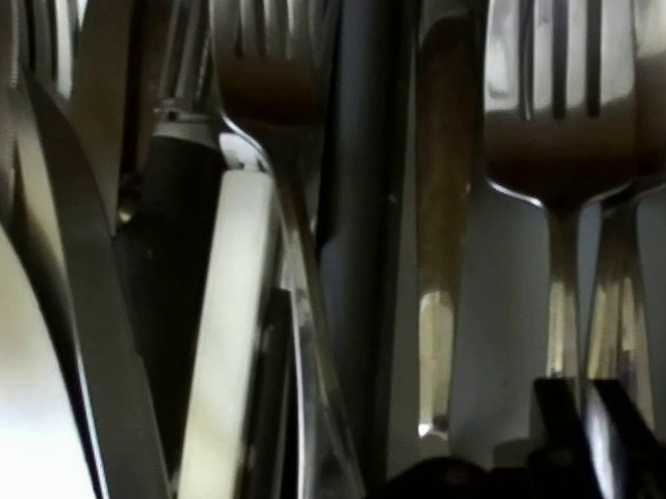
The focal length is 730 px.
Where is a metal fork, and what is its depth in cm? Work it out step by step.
Pixel: (559, 103)
Edge pixels: (491, 181), (629, 181)
Span in pixels = 629 - 491 = 138 px
Real span ≈ 3.5 cm
Distance = focal length · real span / span in pixels = 730 · 3.5 / 138 = 18.5 cm
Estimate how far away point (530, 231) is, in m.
0.207
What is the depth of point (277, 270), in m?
0.198
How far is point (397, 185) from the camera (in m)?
0.208
